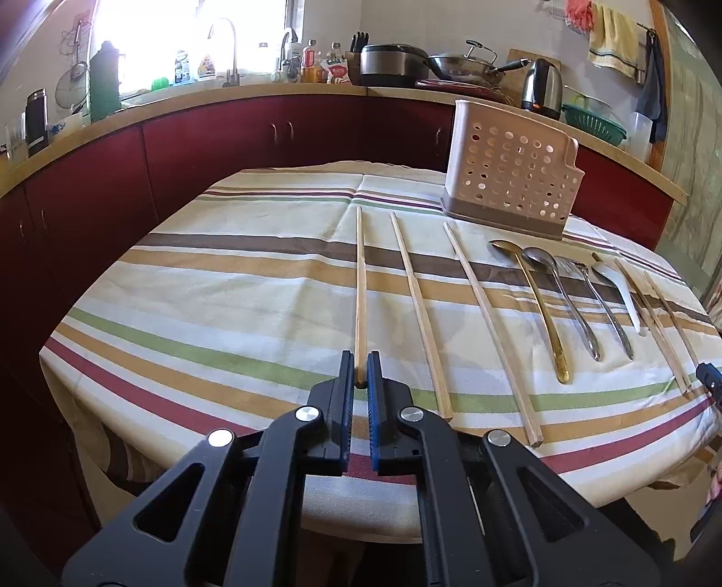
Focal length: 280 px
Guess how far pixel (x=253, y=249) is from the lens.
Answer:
24.0 centimetres or so.
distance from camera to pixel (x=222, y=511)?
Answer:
I'd estimate 3.9 centimetres.
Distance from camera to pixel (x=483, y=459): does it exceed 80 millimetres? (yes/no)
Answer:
No.
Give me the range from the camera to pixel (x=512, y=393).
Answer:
13.9 centimetres from the camera.
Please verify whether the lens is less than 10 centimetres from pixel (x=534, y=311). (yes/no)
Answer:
No.
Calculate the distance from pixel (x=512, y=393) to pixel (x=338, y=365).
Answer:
approx 10.5 centimetres
